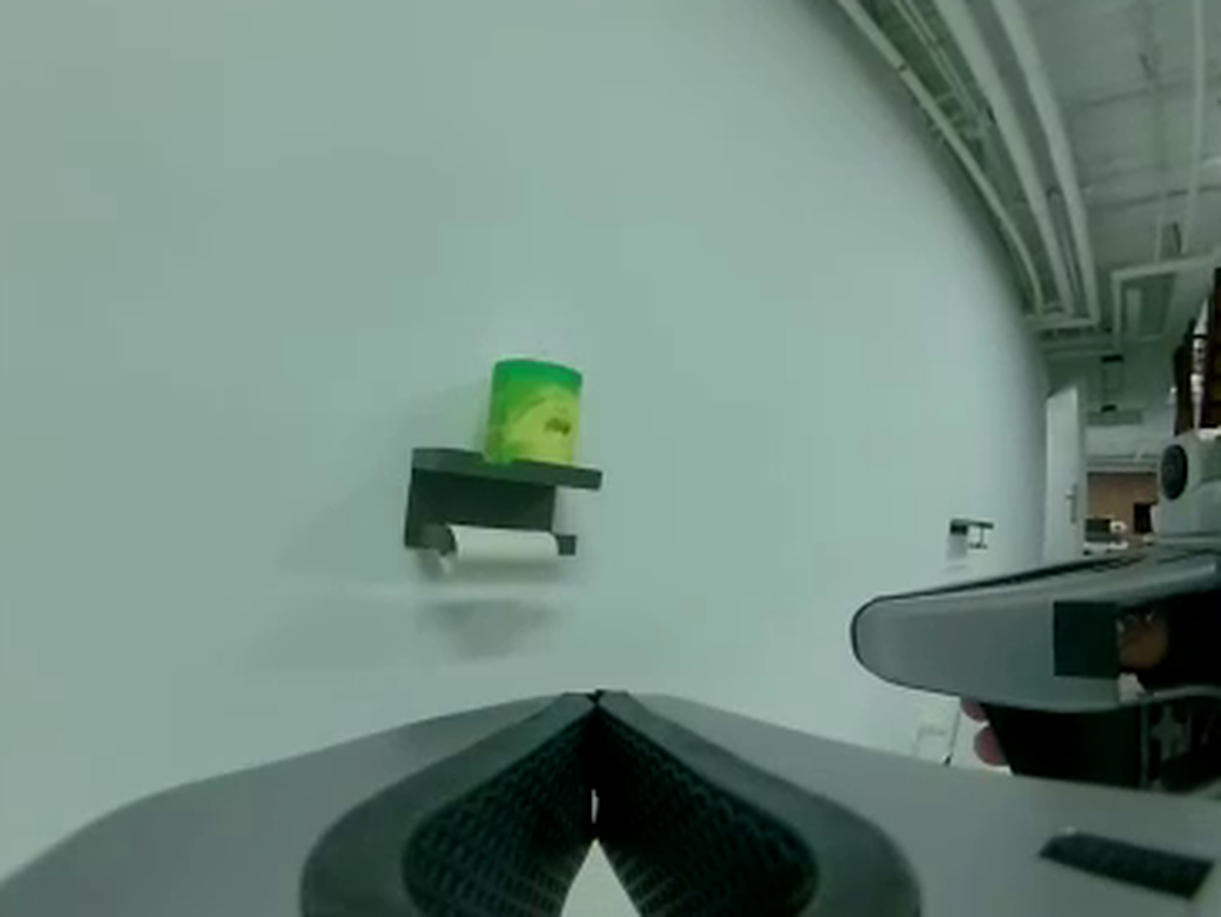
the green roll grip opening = 3.3 in.
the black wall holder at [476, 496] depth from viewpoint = 20.5 in.
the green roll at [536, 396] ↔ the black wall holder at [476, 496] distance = 5.3 in.
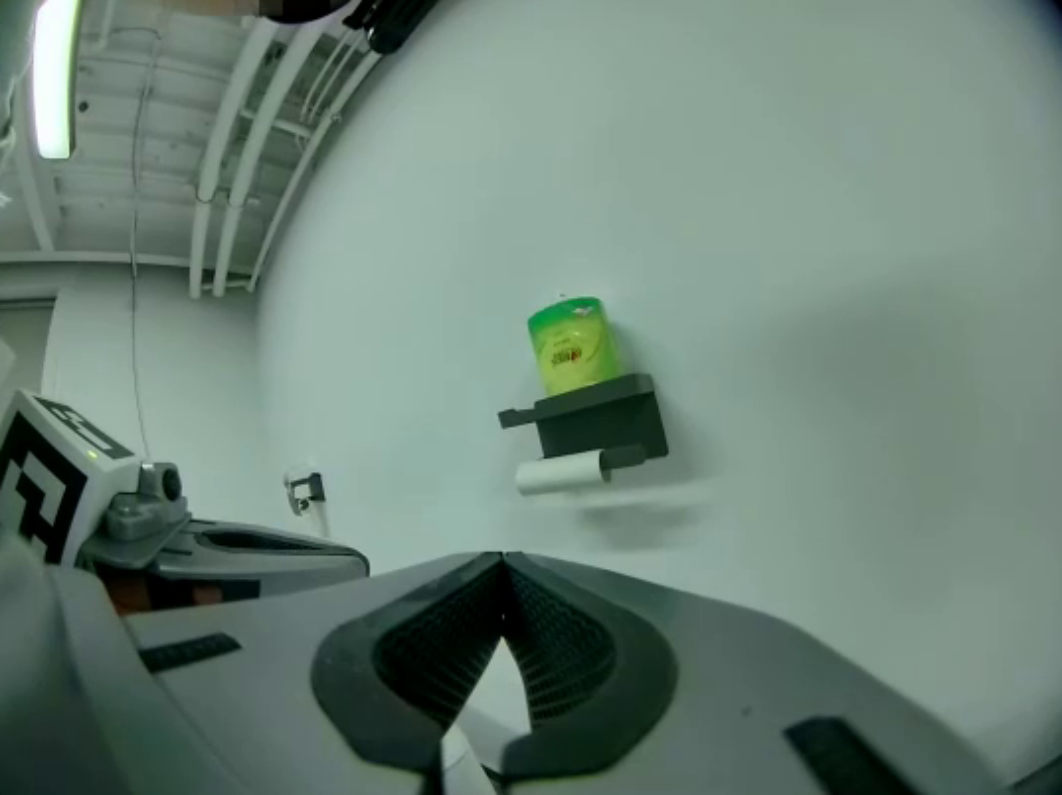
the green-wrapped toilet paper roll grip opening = 3.1 in.
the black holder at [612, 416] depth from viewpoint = 14.2 in.
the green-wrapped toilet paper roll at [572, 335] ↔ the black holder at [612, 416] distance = 4.9 in.
